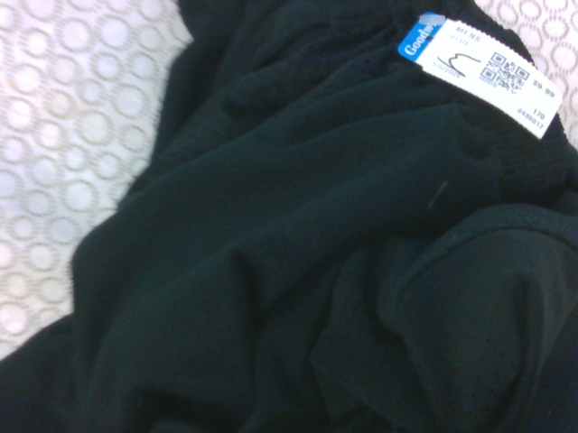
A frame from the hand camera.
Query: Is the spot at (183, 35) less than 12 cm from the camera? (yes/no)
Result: no
